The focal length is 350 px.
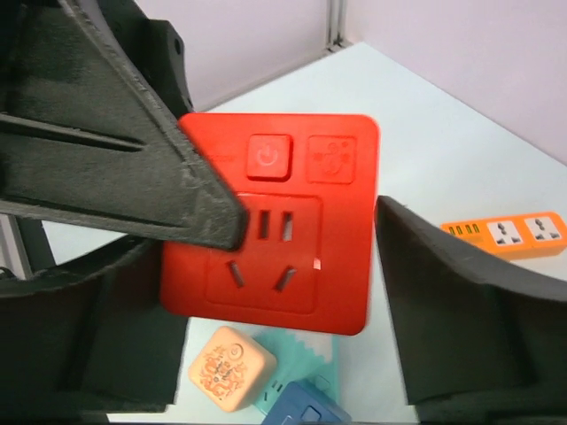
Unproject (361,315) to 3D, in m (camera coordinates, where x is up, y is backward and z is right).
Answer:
(-0.034, -0.099, 0.021)

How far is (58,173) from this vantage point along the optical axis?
96mm

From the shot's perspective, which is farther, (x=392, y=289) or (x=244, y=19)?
(x=244, y=19)

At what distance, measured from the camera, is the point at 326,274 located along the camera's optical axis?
10.1cm

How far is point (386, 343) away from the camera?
403 mm

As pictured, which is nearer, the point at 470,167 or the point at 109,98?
the point at 109,98

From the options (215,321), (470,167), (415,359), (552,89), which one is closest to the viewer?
(415,359)

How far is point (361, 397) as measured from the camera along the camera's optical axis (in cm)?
36.3

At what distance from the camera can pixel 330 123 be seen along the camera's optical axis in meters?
0.106

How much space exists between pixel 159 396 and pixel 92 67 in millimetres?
103

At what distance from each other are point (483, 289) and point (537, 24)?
58.9 cm

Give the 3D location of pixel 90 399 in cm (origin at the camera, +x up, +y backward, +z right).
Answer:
(-4.4, -7.3, -4.4)

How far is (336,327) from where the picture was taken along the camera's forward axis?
0.327 feet

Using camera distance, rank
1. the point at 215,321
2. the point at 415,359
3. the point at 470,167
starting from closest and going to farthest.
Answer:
the point at 415,359 → the point at 215,321 → the point at 470,167

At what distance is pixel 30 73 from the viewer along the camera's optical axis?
0.101 metres

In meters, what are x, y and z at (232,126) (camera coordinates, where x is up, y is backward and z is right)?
(0.023, -0.108, -0.018)

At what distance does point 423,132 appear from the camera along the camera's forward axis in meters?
0.646

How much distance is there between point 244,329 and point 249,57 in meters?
0.519

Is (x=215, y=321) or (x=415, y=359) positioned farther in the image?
(x=215, y=321)

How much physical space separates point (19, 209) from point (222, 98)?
0.648 meters

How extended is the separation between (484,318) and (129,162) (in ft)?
0.308

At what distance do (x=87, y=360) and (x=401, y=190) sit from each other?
54.8 centimetres

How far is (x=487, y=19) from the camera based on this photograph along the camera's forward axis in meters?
0.540
